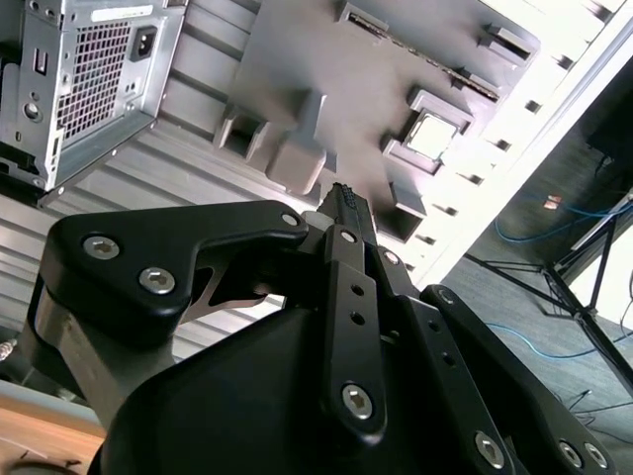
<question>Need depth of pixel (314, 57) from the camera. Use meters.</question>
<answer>0.325</answer>
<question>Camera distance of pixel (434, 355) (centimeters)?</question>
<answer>8.4</answer>
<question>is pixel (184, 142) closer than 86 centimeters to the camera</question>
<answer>Yes</answer>
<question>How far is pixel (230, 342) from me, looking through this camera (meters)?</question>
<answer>0.074</answer>
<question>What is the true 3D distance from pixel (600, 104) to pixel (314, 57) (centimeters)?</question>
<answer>119.5</answer>
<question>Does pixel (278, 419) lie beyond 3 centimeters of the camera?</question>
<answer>Yes</answer>
